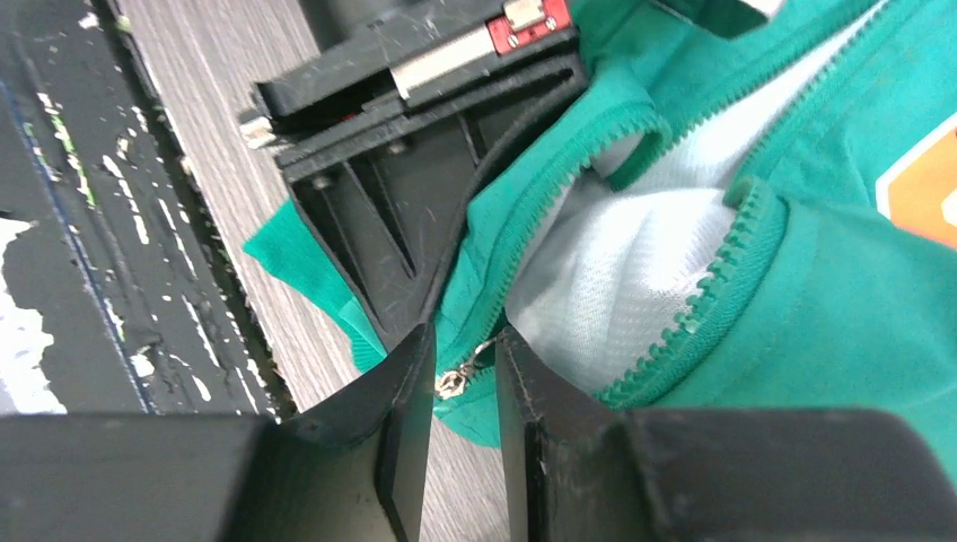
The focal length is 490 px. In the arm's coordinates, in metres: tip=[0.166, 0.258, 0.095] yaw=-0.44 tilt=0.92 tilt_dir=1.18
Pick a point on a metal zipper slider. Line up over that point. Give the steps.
Metal zipper slider: pixel (453, 381)
Where the gripper would land: (467, 332)
Error right in the picture ≈ -0.006 m
Error up in the picture ≈ -0.018 m
Picture right, in the arm's axes = (cos(yaw), sin(yaw)) = (cos(-0.44), sin(-0.44)) = (0.905, -0.426)
Picture up, in the arm's axes = (-sin(yaw), cos(yaw)) = (0.426, 0.905)
Move = error right × picture right + error up × picture up = -0.006 × (0.905, -0.426) + (-0.018) × (0.426, 0.905) = (-0.013, -0.014) m
New position = tip + move = (0.166, 0.258) + (-0.013, -0.014) = (0.153, 0.244) m
Distance to move = √((-0.013)² + (-0.014)²) = 0.019 m
Already lined up (within 0.02 m)? 0.019 < 0.02, so yes
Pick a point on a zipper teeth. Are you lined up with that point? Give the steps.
Zipper teeth: pixel (726, 260)
Where the gripper would land: (467, 332)
Error right in the picture ≈ 0.072 m
Error up in the picture ≈ 0.021 m
Picture right, in the arm's axes = (cos(yaw), sin(yaw)) = (cos(-0.44), sin(-0.44)) = (0.905, -0.426)
Picture up, in the arm's axes = (-sin(yaw), cos(yaw)) = (0.426, 0.905)
Move = error right × picture right + error up × picture up = 0.072 × (0.905, -0.426) + 0.021 × (0.426, 0.905) = (0.074, -0.012) m
New position = tip + move = (0.166, 0.258) + (0.074, -0.012) = (0.240, 0.246) m
Distance to move = √(0.074² + (-0.012)²) = 0.075 m
Lined up (within 0.02 m)? 0.075 ≥ 0.02, so no
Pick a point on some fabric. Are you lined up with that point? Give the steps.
Fabric: pixel (815, 326)
Where the gripper would land: (467, 332)
Error right in the picture ≈ 0.096 m
Error up in the picture ≈ 0.003 m
Picture right, in the arm's axes = (cos(yaw), sin(yaw)) = (cos(-0.44), sin(-0.44)) = (0.905, -0.426)
Picture up, in the arm's axes = (-sin(yaw), cos(yaw)) = (0.426, 0.905)
Move = error right × picture right + error up × picture up = 0.096 × (0.905, -0.426) + 0.003 × (0.426, 0.905) = (0.088, -0.038) m
New position = tip + move = (0.166, 0.258) + (0.088, -0.038) = (0.254, 0.220) m
Distance to move = √(0.088² + (-0.038)²) = 0.096 m
Lined up (within 0.02 m)? 0.096 ≥ 0.02, so no
